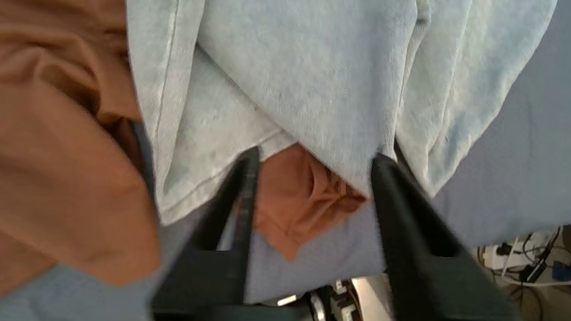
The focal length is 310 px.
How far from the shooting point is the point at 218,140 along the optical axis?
257 mm

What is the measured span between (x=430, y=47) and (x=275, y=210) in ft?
0.747

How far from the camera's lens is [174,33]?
22.2cm

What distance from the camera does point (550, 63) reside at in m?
0.406

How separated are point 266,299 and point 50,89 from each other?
0.270m

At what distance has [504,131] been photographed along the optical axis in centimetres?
39.1

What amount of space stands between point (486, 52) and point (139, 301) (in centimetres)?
45.5

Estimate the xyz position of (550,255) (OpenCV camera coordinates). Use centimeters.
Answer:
(103.4, 37.2, 118.5)

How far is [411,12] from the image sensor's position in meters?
0.235

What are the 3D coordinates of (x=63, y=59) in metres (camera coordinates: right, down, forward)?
(-0.160, -0.073, 0.229)

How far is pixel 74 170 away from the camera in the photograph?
23.9cm

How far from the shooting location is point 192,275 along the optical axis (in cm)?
6.9

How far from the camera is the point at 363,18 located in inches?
9.82

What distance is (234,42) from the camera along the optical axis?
0.251 m

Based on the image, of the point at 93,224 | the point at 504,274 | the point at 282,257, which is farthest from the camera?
the point at 504,274

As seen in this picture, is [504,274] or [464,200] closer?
[464,200]

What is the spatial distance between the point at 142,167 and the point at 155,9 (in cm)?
12.4

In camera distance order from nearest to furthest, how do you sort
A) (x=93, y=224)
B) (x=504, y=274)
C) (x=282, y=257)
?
(x=93, y=224) < (x=282, y=257) < (x=504, y=274)

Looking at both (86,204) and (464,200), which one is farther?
(464,200)

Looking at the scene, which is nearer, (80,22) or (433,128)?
(80,22)

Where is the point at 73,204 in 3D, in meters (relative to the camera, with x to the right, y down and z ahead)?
(-0.159, 0.033, 0.235)

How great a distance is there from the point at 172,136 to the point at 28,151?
10.7cm

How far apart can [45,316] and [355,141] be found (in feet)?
1.038
